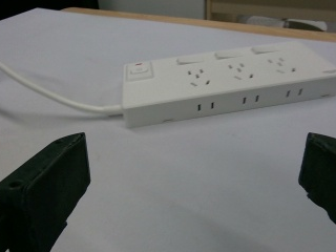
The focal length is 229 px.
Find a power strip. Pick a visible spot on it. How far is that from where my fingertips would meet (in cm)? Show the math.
Where the fingertips would meet: pixel (190, 139), depth ≈ 11.2 cm
Power strip: pixel (229, 80), depth ≈ 22.0 cm
Ahead = object depth - fingertip depth = 22.0 - 11.2 = 10.8 cm
Right of the fingertips ≈ 4.6 cm
Down from the fingertips ≈ -5.0 cm
Total distance = √(ahead² + right² + down²) = √(10.8² + 4.6² + (-5.0)²) = 12.8 cm
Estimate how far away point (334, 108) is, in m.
0.21
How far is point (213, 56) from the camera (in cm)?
26.1
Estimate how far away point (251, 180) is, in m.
0.16
